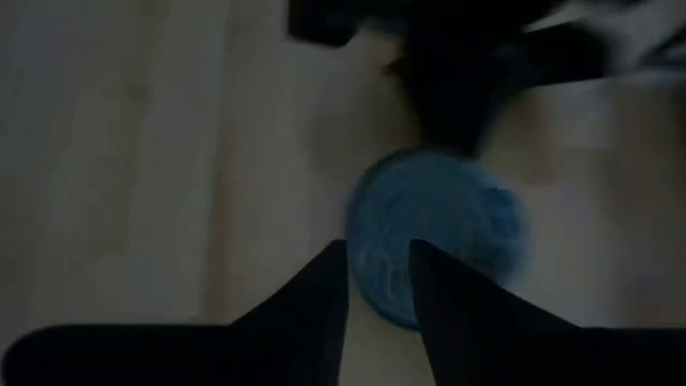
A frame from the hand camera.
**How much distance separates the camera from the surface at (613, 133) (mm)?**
Approx. 241 millimeters.

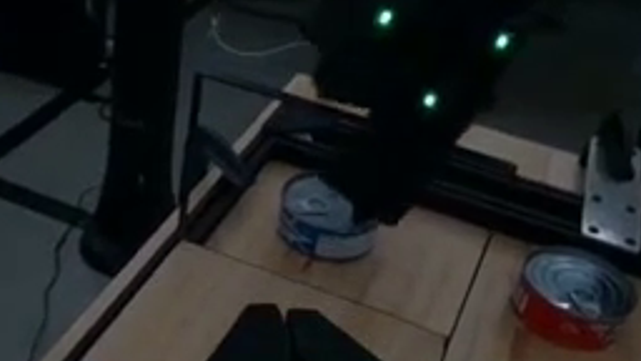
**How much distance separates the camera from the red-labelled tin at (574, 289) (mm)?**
Approx. 645 millimeters.

